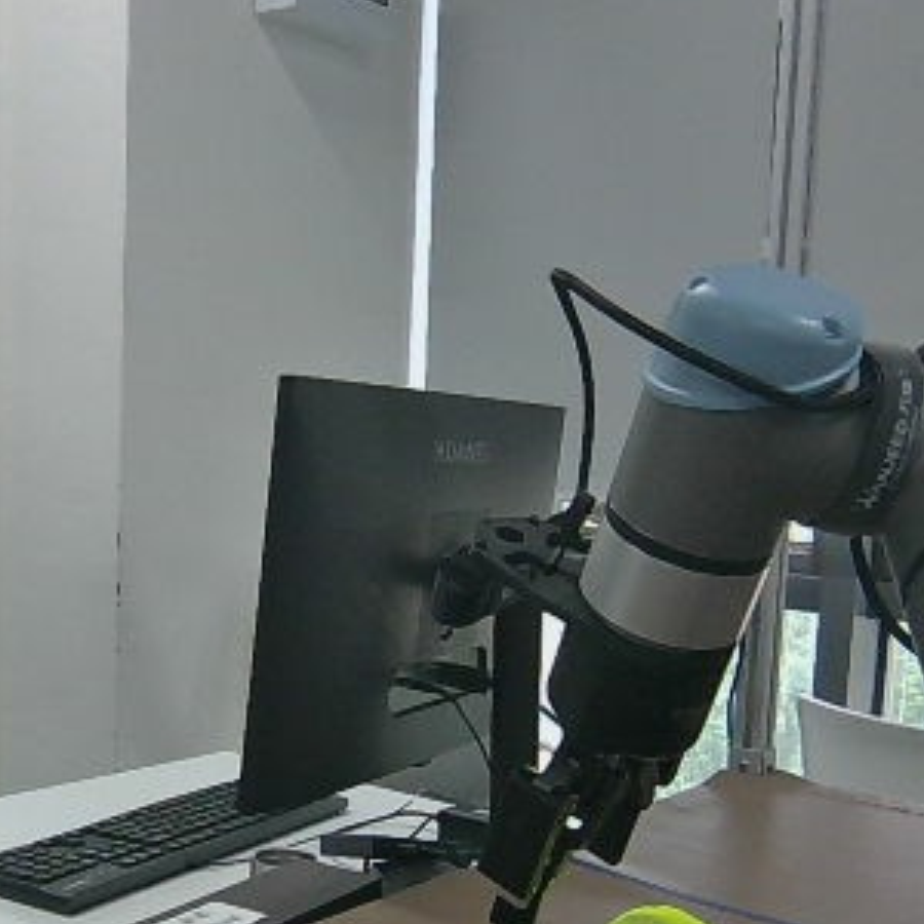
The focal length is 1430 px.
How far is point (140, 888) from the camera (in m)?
1.262
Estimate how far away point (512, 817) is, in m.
0.650
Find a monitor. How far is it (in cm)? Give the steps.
Location: (386, 475)
Opposite edges: (383, 778), (422, 392)
Apparent size = √((422 − 383)² + (778 − 392)²) = 388 px
Actual size ≈ 31.5 cm
Distance from the camera = focal length × actual size ÷ apparent size = 1430 × 31.5 ÷ 388 = 116.1 cm
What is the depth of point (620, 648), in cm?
60.0
